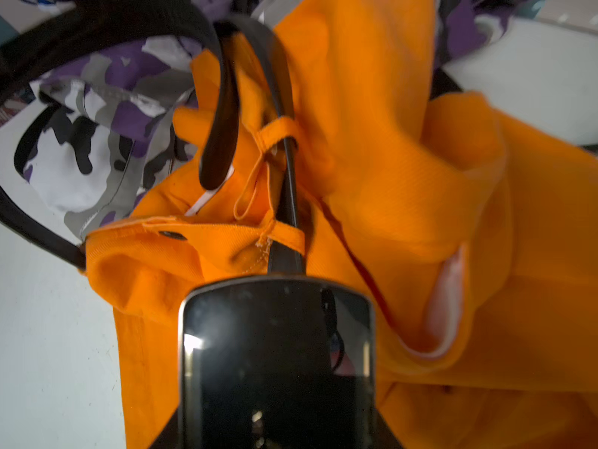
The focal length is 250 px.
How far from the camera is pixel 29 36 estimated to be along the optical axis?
12.1 centimetres

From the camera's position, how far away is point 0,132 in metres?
0.398

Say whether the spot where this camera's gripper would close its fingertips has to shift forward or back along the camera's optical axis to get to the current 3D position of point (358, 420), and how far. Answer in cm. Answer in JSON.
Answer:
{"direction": "back", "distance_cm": 3.8}

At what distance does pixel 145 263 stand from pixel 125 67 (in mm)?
249

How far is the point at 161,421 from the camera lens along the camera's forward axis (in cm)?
20.0

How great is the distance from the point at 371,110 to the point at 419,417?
0.159 metres

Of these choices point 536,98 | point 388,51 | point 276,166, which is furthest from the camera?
point 536,98

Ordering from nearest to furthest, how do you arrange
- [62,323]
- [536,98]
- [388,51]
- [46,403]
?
[388,51] → [46,403] → [62,323] → [536,98]

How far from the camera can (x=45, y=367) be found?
9.34 inches

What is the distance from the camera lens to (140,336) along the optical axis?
0.744 ft

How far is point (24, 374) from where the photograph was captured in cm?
23.7

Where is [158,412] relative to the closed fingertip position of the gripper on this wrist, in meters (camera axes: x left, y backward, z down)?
(0.111, -0.108, 0.098)

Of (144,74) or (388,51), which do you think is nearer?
(388,51)

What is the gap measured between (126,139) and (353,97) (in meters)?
0.305

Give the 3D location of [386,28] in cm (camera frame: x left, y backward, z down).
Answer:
(-4.1, -12.4, -8.7)

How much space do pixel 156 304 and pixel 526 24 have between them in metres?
0.495

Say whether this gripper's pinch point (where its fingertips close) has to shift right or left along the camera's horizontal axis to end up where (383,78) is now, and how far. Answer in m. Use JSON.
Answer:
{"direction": "right", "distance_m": 0.047}

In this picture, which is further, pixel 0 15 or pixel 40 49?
pixel 0 15

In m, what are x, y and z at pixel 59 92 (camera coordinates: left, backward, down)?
(0.280, -0.265, -0.143)

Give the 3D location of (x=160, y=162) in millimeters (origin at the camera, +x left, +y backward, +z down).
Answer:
(148, -253, -61)

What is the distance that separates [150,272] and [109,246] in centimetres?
3.5

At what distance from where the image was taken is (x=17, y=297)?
0.272m

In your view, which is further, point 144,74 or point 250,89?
point 144,74

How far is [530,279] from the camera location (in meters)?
0.167

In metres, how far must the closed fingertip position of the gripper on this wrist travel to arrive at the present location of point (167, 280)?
0.136

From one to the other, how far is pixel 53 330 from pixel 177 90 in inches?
11.90

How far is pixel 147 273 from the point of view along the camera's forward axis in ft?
0.613
